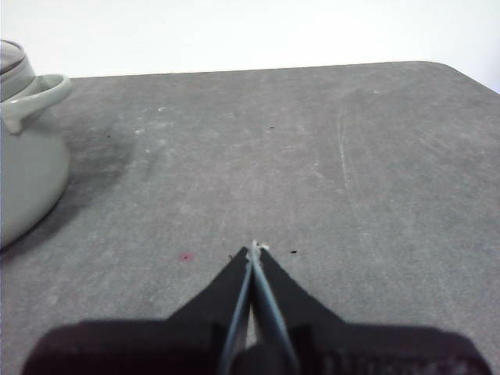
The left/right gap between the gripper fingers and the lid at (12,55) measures 21 centimeters to the left.
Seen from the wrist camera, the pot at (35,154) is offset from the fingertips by 18 centimeters to the left.
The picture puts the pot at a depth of 29 centimeters.
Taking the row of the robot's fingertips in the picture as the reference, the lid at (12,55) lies above it.
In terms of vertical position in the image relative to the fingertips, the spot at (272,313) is further down.
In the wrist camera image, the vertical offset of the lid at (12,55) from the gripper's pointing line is 7 centimeters up.
